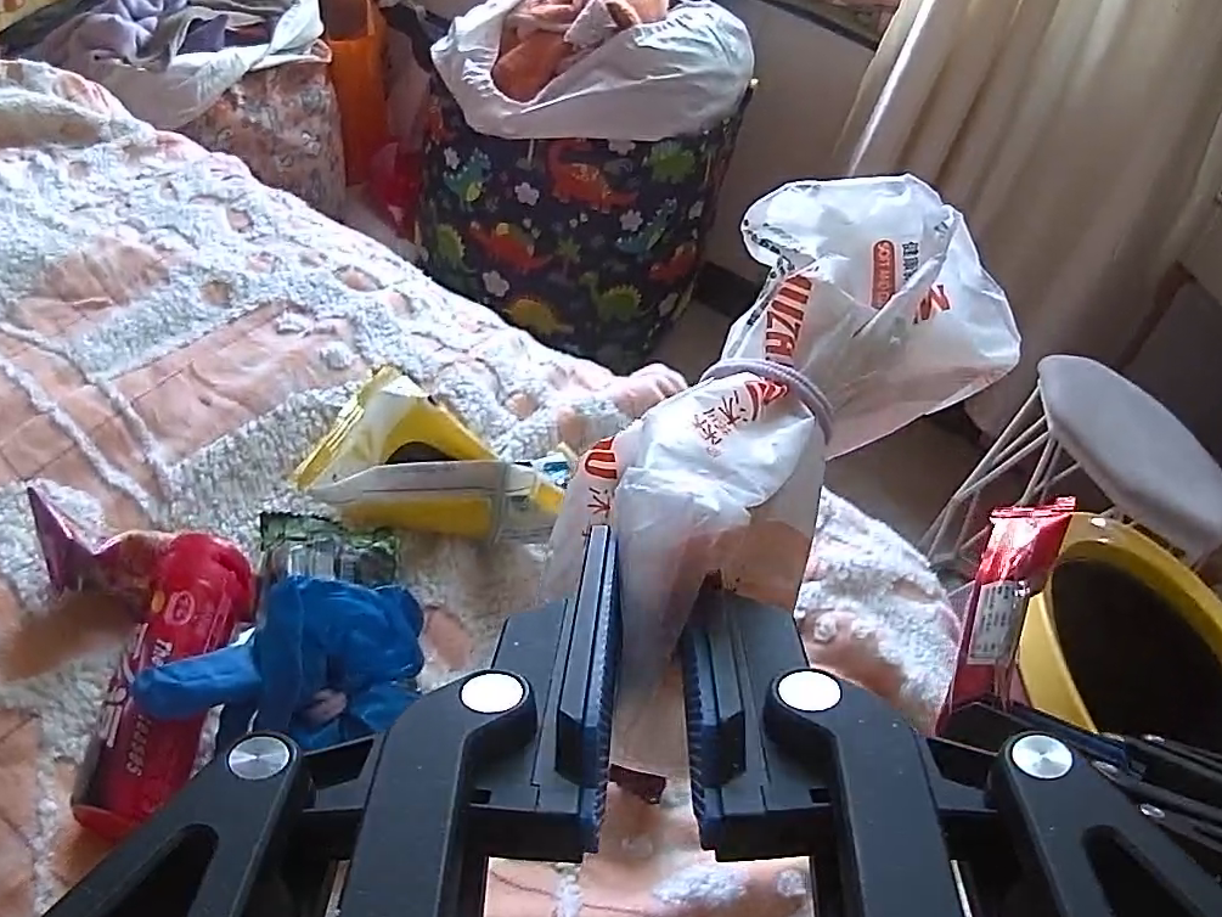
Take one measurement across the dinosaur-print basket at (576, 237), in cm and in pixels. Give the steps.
Actual size ≈ 50.9 cm
Opposite edges: (419, 202), (709, 229)
Size in the image = √((709 − 419)² + (229 − 202)²) = 291 px
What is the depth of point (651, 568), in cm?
10.4
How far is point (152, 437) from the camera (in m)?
0.238
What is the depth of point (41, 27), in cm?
94.5
